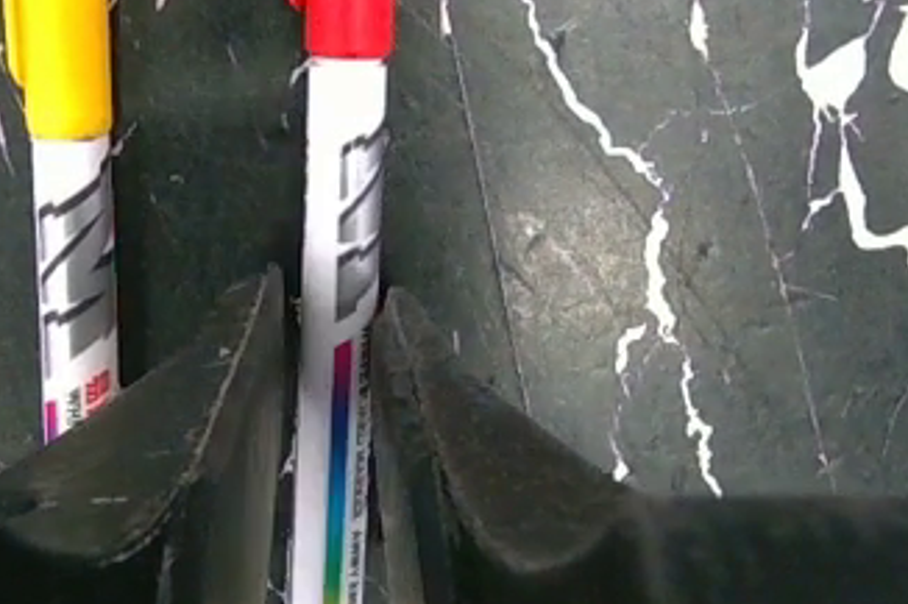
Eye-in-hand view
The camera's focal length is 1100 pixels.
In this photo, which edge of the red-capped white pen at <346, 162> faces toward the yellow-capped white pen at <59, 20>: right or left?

Left.

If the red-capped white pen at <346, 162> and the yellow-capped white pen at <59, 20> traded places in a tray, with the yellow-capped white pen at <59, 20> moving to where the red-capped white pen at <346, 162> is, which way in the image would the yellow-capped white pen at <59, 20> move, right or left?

Right.

